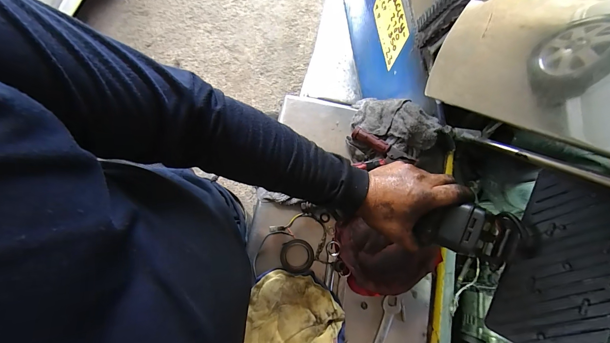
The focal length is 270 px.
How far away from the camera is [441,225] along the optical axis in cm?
34.7

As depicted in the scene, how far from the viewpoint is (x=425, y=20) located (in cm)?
50.1

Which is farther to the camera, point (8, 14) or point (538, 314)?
point (538, 314)

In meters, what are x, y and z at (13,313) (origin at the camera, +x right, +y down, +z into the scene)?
(-0.137, 0.067, 0.127)

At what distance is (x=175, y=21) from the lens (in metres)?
1.571

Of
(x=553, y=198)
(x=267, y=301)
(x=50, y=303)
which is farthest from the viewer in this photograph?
(x=267, y=301)

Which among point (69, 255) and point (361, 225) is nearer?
point (69, 255)

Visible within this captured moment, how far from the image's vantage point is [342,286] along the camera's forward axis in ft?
1.465

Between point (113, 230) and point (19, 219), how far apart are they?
51 millimetres

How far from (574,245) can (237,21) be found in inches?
68.15

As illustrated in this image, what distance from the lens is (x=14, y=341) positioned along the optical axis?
0.428 ft

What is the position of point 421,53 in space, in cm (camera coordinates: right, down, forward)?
(23.9, -24.2, 55.6)

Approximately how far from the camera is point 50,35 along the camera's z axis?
17.4 cm

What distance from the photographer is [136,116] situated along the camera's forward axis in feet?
0.749

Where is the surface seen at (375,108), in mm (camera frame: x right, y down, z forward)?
(132, -118, 507)

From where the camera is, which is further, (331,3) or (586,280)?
(331,3)

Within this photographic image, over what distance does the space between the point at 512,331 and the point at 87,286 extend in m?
0.428

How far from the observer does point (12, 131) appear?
0.135m

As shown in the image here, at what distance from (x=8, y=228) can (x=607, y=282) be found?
19.18 inches

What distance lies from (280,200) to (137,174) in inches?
8.93

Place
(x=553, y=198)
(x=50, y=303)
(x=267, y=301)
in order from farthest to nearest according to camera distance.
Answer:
(x=267, y=301) > (x=553, y=198) > (x=50, y=303)

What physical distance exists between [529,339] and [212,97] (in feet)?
1.469

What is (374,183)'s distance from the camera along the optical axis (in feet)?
1.209
